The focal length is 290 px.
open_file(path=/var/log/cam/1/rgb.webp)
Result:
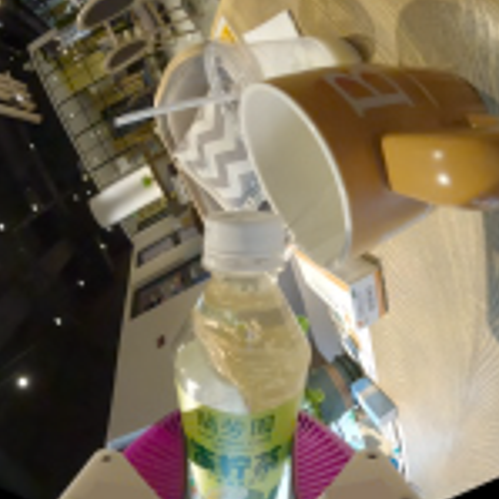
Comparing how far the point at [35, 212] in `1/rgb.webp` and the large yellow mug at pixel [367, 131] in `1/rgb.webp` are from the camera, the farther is the point at [35, 212] in `1/rgb.webp`.
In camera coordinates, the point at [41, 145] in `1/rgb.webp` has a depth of 4.5 m.
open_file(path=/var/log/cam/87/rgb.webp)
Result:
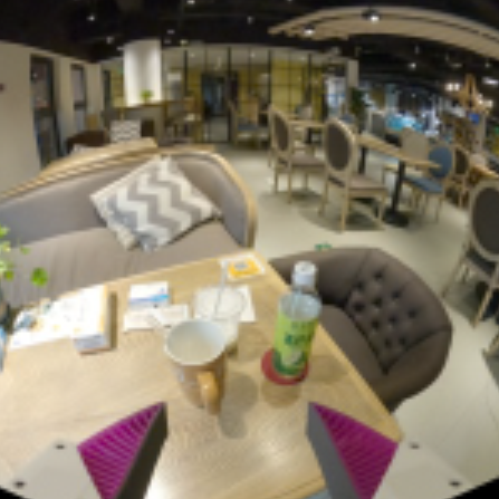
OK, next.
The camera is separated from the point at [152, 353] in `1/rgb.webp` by 2.8 m.
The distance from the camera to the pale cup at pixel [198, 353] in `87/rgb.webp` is 0.4 m.
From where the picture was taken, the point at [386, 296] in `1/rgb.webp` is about 0.3 m away.
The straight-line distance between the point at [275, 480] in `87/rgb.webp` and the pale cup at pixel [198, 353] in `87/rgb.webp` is 0.2 m.
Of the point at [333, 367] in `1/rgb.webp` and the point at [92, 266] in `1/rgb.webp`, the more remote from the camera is the point at [92, 266] in `1/rgb.webp`.
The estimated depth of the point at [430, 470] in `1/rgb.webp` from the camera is 0.3 m.
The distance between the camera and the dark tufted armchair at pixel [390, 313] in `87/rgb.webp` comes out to 0.9 m.
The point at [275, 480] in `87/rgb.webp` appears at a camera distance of 0.3 m.
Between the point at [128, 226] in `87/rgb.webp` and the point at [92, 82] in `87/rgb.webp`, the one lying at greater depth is the point at [92, 82] in `87/rgb.webp`.
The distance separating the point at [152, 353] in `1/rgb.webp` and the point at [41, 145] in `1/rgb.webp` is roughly 4.9 m.
